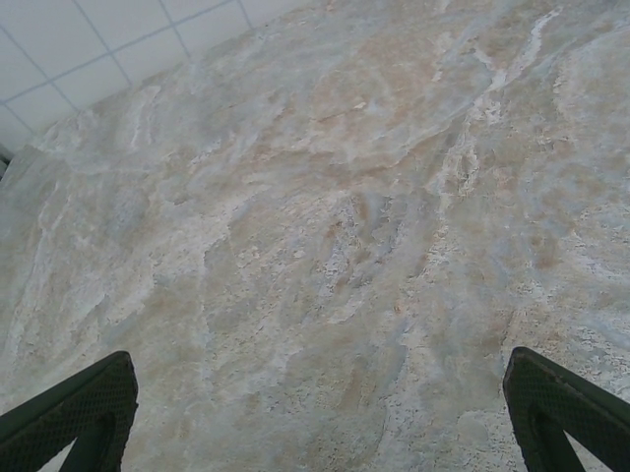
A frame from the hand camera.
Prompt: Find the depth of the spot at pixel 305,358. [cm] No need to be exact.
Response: 17 centimeters

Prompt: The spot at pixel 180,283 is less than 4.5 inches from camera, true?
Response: no

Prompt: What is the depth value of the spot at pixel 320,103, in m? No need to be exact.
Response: 0.28 meters

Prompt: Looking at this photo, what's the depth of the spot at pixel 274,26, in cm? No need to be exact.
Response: 39 centimeters

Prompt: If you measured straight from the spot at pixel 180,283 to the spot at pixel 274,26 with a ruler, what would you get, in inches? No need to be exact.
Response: 12 inches

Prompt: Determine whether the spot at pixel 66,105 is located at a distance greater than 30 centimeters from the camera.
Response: yes

